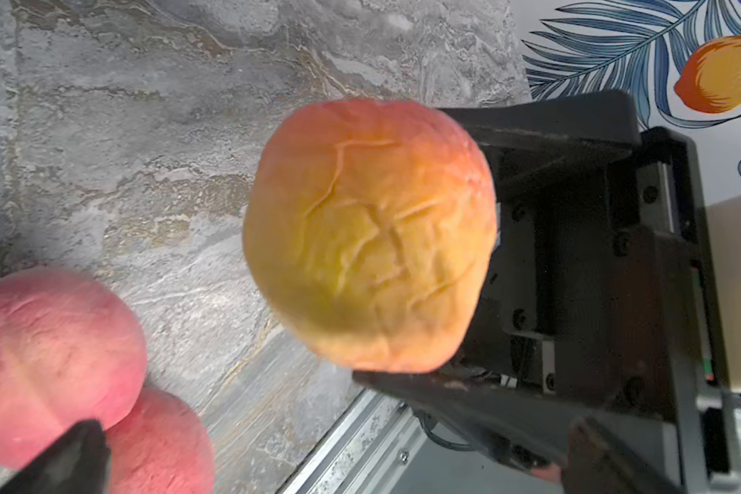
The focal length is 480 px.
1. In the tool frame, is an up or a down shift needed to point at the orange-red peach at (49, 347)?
down
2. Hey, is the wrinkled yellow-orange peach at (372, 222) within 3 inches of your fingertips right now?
Yes
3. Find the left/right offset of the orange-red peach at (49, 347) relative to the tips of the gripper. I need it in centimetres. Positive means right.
-11.4
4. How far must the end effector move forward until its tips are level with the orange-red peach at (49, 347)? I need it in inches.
3.0
